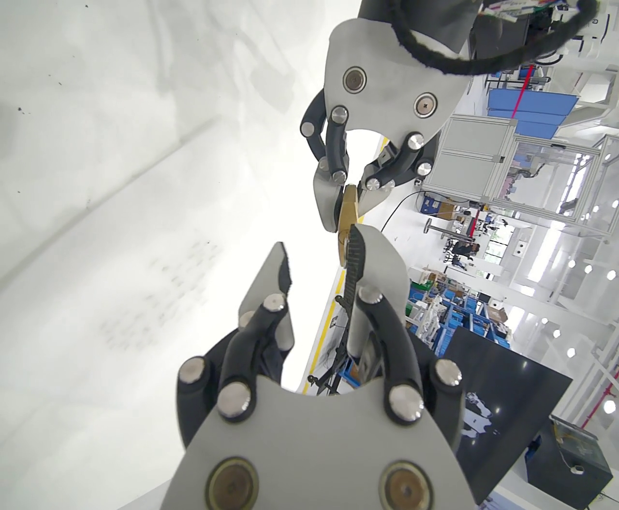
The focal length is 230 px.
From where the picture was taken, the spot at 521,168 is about 8.5 feet away.
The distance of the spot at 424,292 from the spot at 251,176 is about 16.1 feet.
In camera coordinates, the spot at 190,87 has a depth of 0.7 feet.
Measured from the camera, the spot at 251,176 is 0.9 feet away.
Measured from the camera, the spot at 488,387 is 5.7 feet away.
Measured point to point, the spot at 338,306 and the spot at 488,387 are 4.6 feet apart.
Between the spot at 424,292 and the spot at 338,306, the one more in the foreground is the spot at 338,306.
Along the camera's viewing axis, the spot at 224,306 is 1.1 feet out.
